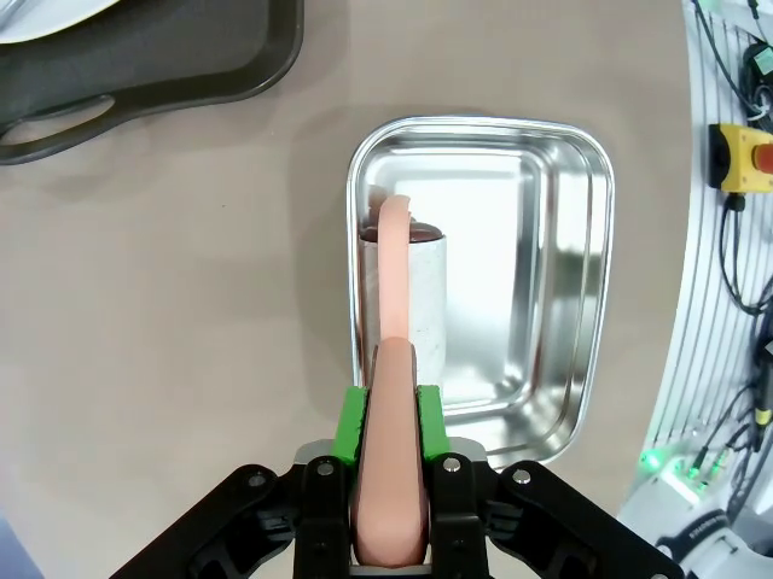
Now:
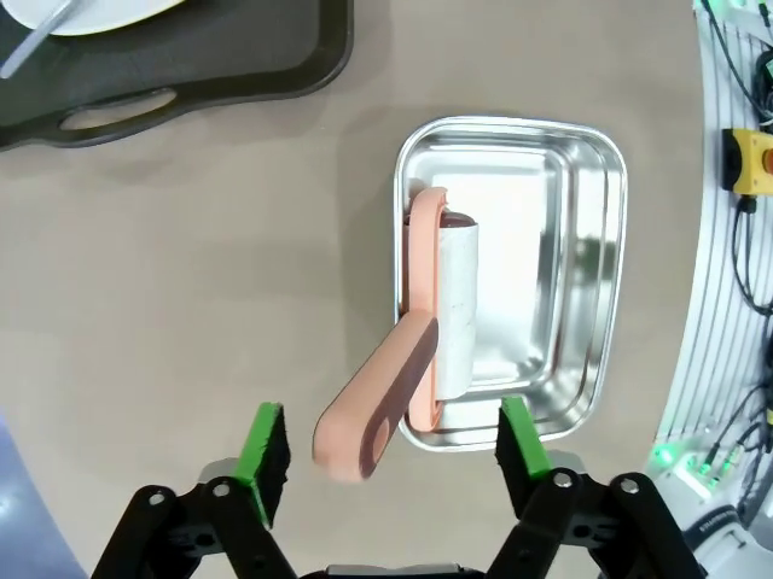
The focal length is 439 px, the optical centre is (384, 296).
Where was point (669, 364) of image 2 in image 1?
[657, 376]
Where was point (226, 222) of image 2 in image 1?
[172, 239]
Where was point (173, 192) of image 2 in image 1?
[116, 208]
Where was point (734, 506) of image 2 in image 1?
[724, 509]
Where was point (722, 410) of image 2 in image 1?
[710, 412]
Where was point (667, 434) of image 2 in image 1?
[654, 439]
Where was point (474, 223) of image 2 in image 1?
[441, 236]
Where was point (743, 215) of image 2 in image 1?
[731, 213]
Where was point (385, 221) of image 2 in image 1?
[344, 234]
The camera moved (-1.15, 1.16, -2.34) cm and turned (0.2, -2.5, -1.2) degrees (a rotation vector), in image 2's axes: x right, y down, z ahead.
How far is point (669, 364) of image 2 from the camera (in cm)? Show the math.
Same point in image 1: (657, 376)
Lens distortion: too large to triangulate
Depth by eye ≈ 31.2 cm
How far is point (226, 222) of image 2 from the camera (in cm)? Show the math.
Same point in image 1: (172, 239)
Lens distortion: too large to triangulate
Depth by eye ≈ 25.0 cm
